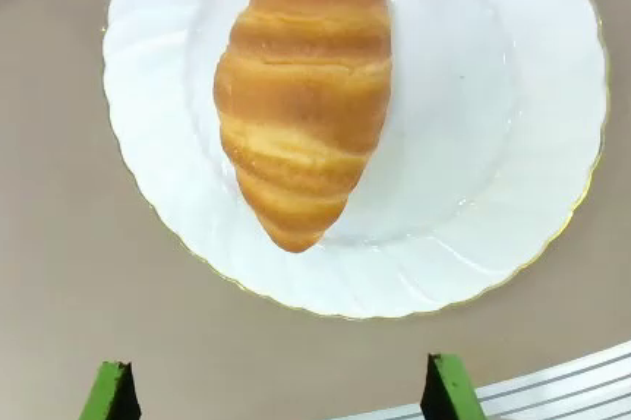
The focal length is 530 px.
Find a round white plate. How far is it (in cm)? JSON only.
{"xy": [478, 176], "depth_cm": 21.5}
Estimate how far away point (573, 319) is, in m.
0.24
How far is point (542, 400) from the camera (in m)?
0.45
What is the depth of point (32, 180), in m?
0.30
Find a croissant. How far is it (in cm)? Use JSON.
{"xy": [302, 91], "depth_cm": 17.8}
